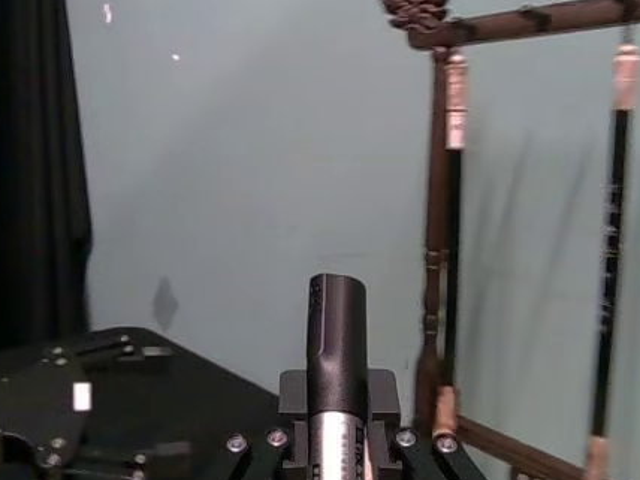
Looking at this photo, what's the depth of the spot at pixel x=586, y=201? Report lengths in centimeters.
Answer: 41.0
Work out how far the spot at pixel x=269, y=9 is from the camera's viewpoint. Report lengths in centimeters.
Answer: 60.8
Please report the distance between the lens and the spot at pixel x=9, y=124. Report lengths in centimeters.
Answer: 88.6
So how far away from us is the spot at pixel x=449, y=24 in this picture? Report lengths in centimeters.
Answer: 33.8
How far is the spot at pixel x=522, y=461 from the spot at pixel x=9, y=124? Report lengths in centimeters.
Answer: 86.2
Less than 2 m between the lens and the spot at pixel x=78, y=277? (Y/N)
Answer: Y
